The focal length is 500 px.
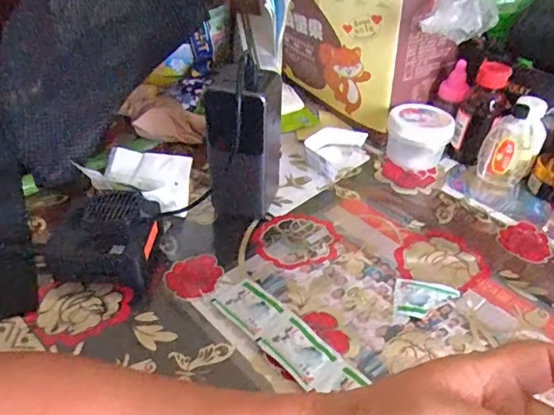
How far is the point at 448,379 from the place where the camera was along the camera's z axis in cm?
21.9

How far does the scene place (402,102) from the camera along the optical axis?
537 millimetres

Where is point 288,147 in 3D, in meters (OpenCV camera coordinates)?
(0.014, -0.069, 0.565)

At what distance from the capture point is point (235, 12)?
65.9cm

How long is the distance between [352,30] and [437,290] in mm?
281

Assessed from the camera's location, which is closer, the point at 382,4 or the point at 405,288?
the point at 405,288

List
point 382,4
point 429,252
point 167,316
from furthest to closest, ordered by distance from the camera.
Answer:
point 382,4, point 429,252, point 167,316

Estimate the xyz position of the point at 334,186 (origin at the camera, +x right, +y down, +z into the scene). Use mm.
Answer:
(59, -22, 512)

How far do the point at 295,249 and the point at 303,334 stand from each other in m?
0.10

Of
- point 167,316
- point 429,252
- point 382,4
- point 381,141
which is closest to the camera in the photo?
point 167,316

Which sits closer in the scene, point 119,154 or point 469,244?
point 469,244

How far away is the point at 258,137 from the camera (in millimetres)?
419

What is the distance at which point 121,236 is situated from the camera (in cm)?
39.9

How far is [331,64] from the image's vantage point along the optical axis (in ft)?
1.83

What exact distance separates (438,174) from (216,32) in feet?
1.10

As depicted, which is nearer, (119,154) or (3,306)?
(3,306)

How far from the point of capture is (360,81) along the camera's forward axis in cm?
55.1

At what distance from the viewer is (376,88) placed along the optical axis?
0.54m

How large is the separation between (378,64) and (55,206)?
352mm

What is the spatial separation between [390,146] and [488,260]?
0.561 feet

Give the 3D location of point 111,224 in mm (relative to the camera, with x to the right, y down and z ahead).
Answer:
(-134, 13, 402)

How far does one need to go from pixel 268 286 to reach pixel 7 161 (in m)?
0.30

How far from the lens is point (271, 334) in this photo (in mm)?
360
